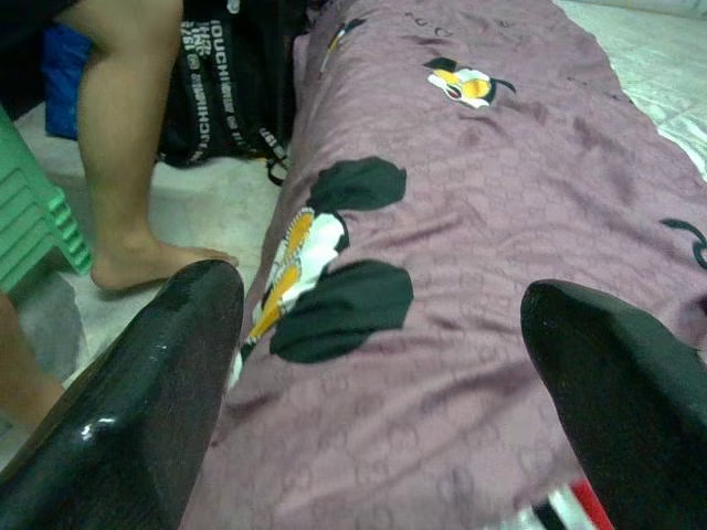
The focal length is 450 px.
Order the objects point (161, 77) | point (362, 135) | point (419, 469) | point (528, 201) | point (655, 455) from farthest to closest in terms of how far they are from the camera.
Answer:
point (161, 77) → point (362, 135) → point (528, 201) → point (419, 469) → point (655, 455)

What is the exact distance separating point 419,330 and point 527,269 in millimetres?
105

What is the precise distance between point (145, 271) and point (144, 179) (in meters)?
0.169

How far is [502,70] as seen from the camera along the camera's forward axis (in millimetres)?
640

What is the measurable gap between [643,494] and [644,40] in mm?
1192

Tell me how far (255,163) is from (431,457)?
1.037 meters

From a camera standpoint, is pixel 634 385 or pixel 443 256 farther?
pixel 443 256

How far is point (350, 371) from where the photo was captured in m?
0.254

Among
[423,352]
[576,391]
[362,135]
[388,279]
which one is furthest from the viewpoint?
[362,135]

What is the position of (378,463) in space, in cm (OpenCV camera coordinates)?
(1.0, 9.0, 20.5)

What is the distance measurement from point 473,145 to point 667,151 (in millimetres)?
232

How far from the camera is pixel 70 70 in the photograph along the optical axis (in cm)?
105.8

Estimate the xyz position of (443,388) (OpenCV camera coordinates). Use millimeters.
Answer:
(45, 63, 232)

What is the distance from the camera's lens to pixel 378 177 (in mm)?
402

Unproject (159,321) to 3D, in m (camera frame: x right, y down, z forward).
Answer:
(-0.030, 0.009, 0.070)

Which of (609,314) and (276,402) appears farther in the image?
(276,402)

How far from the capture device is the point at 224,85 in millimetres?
982

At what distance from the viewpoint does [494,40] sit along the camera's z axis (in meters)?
0.742

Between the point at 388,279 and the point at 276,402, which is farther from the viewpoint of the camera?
the point at 388,279

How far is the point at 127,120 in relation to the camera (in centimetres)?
63.1

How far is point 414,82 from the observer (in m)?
0.572

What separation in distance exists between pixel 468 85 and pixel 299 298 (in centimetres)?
42.0

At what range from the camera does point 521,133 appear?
1.632 ft
